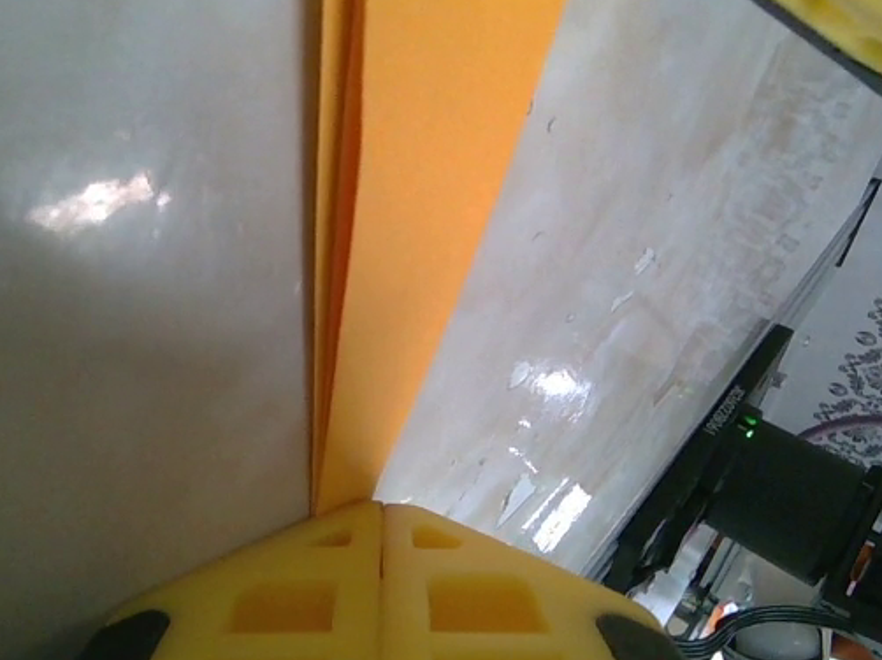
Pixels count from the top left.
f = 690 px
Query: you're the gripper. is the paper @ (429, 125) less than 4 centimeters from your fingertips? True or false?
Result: false
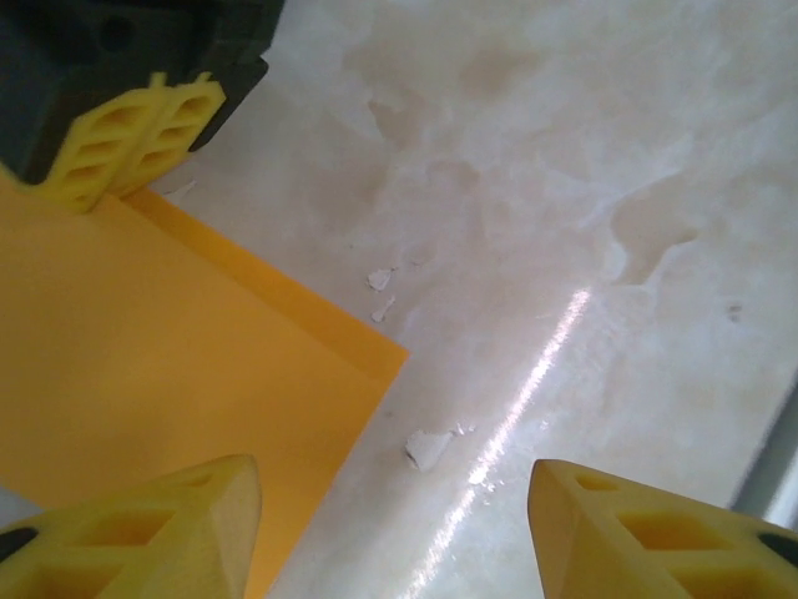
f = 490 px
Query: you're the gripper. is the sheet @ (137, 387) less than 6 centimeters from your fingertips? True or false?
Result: false
